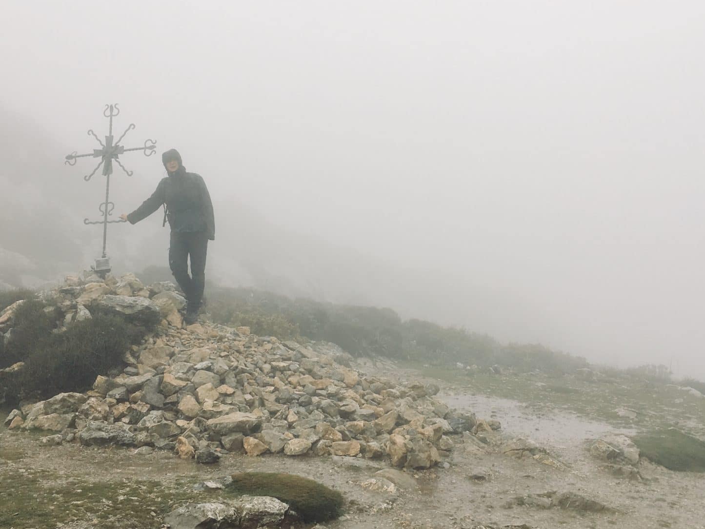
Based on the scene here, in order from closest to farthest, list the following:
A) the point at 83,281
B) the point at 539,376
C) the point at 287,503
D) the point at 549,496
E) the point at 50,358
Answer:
the point at 287,503 → the point at 549,496 → the point at 50,358 → the point at 83,281 → the point at 539,376

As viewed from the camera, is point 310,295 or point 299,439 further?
point 310,295

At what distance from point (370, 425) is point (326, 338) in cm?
1250

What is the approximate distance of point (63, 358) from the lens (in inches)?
368

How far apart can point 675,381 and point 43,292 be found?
26795 millimetres

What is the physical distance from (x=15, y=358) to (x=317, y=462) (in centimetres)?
568

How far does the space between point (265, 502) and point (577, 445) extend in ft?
26.8

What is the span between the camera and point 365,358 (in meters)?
21.6

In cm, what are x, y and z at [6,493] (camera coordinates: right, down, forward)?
(-335, 222, 572)

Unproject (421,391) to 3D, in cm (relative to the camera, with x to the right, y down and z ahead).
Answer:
(161, 292, 1308)

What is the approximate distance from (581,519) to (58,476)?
6.19 metres

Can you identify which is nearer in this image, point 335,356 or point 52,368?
point 52,368

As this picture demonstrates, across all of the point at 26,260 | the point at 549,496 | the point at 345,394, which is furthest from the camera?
the point at 26,260

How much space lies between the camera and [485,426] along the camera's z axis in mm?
11160

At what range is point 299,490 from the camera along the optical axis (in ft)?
20.6

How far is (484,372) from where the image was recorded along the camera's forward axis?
73.8 feet

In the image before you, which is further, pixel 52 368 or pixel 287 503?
pixel 52 368

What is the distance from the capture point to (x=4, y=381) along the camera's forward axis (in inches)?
365

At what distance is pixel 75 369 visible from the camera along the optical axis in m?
9.42

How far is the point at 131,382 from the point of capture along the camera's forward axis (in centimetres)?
929

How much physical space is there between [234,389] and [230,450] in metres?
1.56

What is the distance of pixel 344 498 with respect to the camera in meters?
6.73

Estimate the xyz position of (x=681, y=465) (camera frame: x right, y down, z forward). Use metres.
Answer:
(6.26, 3.81, 10.60)
